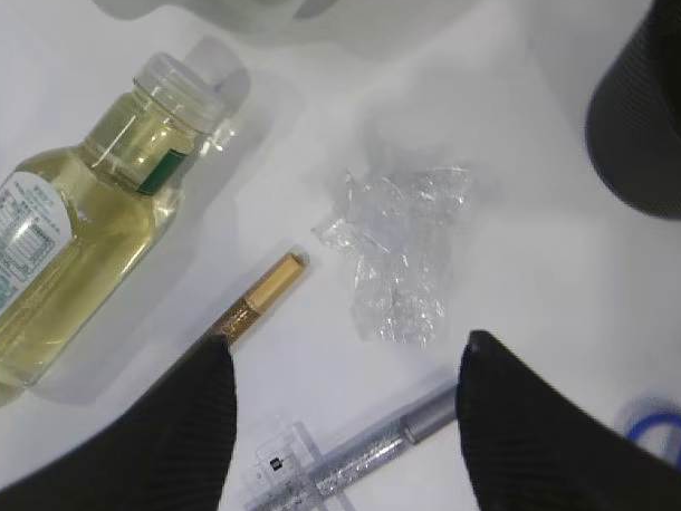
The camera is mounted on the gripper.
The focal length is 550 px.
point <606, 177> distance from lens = 23.9 cm
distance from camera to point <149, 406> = 8.9 cm
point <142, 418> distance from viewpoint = 8.5 cm
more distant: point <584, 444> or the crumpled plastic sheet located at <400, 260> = The crumpled plastic sheet located at <400, 260>
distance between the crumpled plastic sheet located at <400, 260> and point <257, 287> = 7.2 cm
